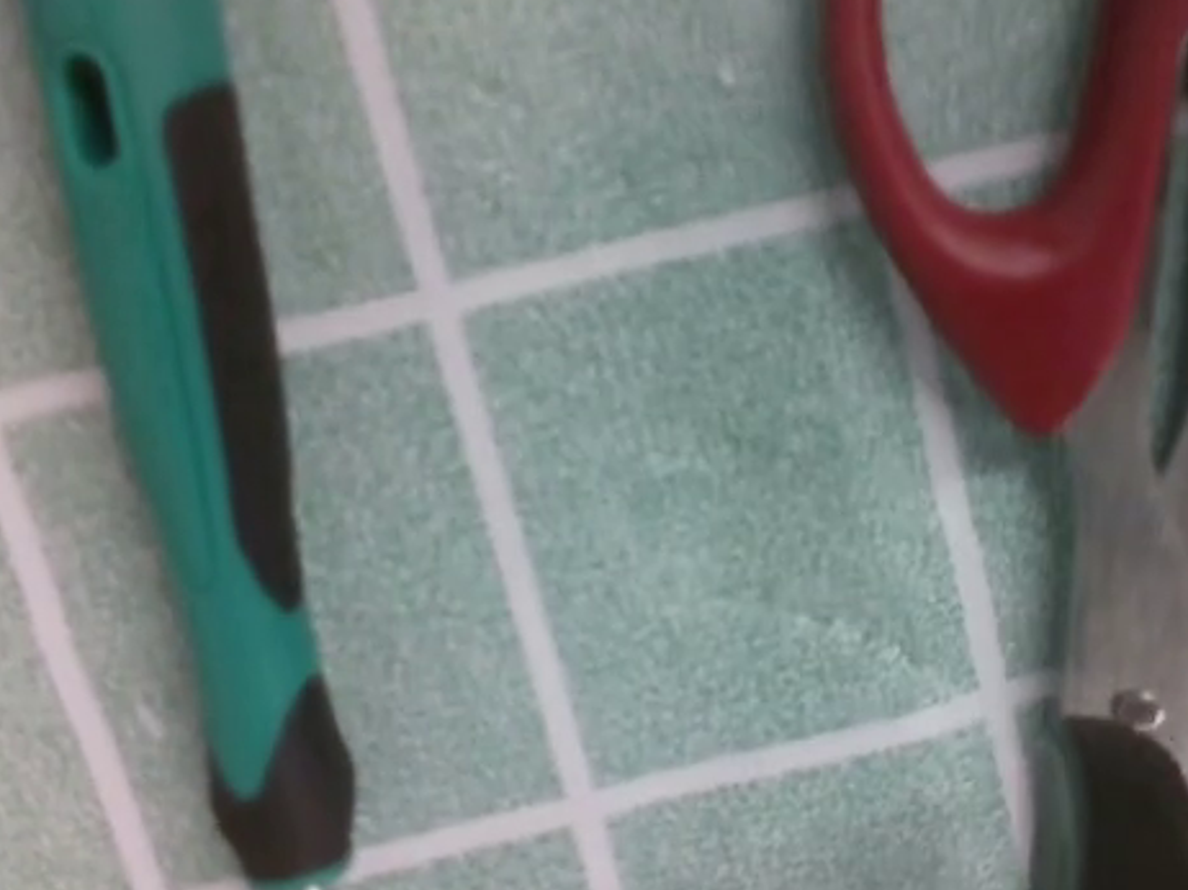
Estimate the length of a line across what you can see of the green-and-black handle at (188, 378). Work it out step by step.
Real size ≈ 1.5 cm
Edge pixels: (109, 392), (279, 363)
Apparent size = sqrt((279 - 109)^2 + (392 - 363)^2) = 172 px
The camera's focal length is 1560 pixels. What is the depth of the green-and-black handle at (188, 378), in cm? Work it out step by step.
Distance = focal length * real size / apparent size = 1560 * 1.5 / 172 = 13.6 cm
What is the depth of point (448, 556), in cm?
15.6
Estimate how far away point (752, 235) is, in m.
0.150
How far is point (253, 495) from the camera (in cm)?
14.2
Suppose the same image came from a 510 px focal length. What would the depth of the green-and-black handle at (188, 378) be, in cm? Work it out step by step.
Distance = focal length * real size / apparent size = 510 * 1.5 / 172 = 4.4 cm
